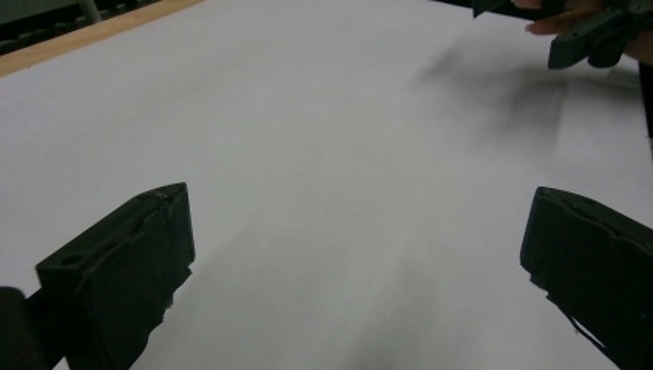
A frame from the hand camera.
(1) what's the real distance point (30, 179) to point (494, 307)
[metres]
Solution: Estimated: 0.279m.
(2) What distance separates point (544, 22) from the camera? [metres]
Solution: 0.305m from the camera.
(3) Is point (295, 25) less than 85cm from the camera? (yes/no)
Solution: yes
